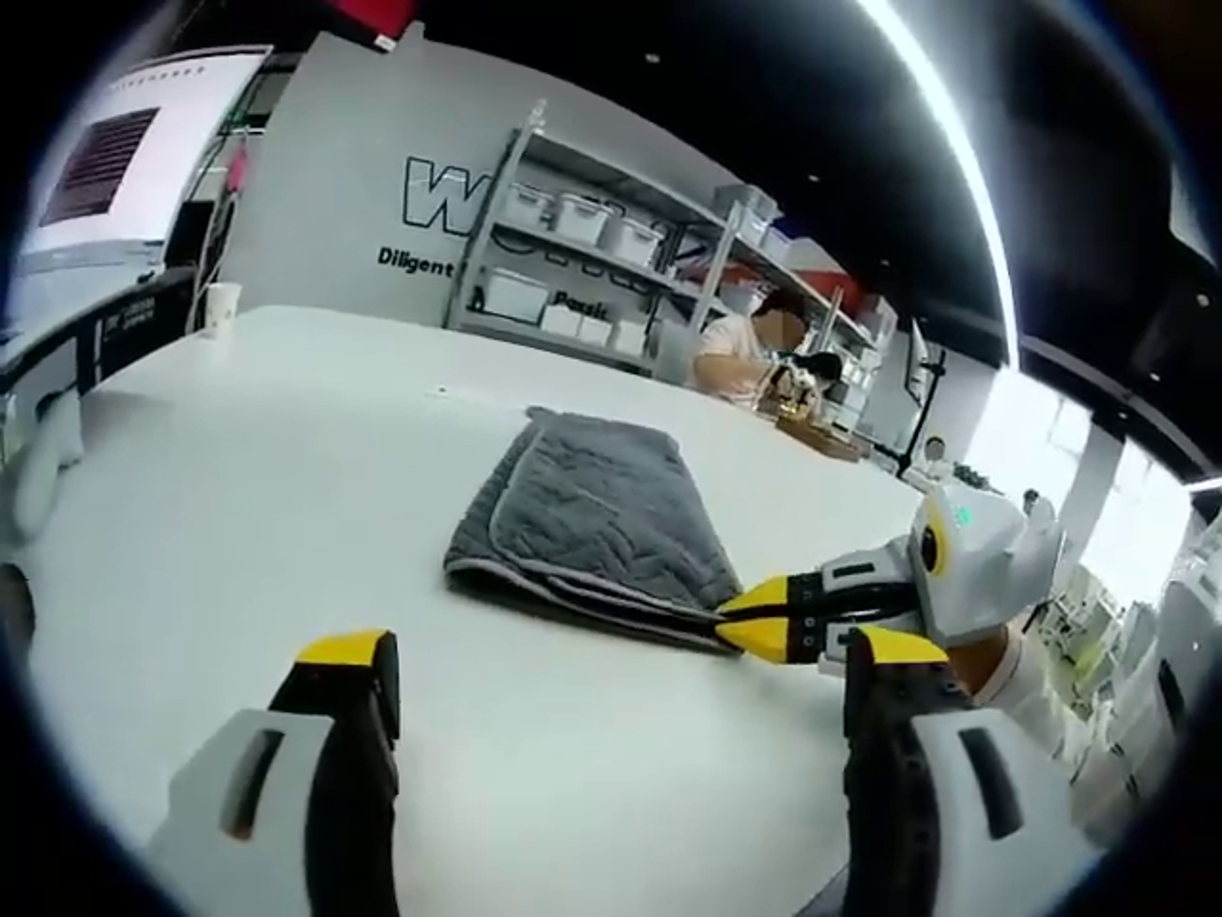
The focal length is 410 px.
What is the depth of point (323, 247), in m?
1.746
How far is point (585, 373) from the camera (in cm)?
103.1
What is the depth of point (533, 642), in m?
0.190
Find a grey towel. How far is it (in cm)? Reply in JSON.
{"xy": [587, 516], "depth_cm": 27.8}
